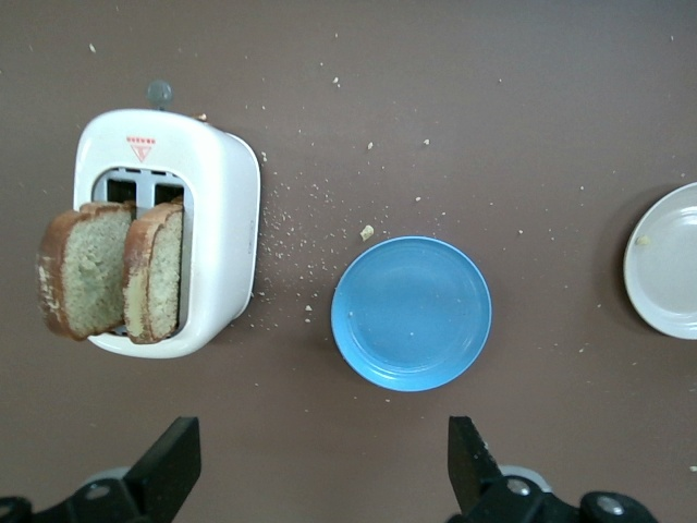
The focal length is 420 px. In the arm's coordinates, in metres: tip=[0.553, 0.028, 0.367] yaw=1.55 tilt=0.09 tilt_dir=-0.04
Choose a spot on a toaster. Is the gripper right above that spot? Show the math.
Toaster: at (223, 217)
Spot straight below the gripper: (344, 261)
Gap right in the image ≈ -0.103 m
Gap up in the image ≈ 0.068 m
Image right, in the arm's axes = (cos(yaw), sin(yaw)) = (cos(1.55), sin(1.55)) = (0.021, 1.000)
Image up, in the arm's axes = (-sin(yaw), cos(yaw)) = (-1.000, 0.021)
Move = gap right · image right + gap up · image up = -0.103 · (0.021, 1.000) + 0.068 · (-1.000, 0.021) = (-0.070, -0.102) m
New position = tip + move = (0.553, 0.028) + (-0.070, -0.102) = (0.483, -0.074) m
Length of the move = √((-0.070)² + (-0.102)²) = 0.124 m
Lined up (within 0.02 m)? 0.124 ≥ 0.02, so no
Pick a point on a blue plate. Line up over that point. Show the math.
Blue plate: at (413, 314)
Spot straight below the gripper: (344, 261)
Gap right in the image ≈ 0.085 m
Gap up in the image ≈ -0.069 m
Image right, in the arm's axes = (cos(yaw), sin(yaw)) = (cos(1.55), sin(1.55)) = (0.021, 1.000)
Image up, in the arm's axes = (-sin(yaw), cos(yaw)) = (-1.000, 0.021)
Move = gap right · image right + gap up · image up = 0.085 · (0.021, 1.000) + (-0.069) · (-1.000, 0.021) = (0.071, 0.084) m
New position = tip + move = (0.553, 0.028) + (0.071, 0.084) = (0.624, 0.112) m
Length of the move = √(0.071² + 0.084²) = 0.110 m
Lined up before moving (within 0.02 m)? 0.110 ≥ 0.02, so no
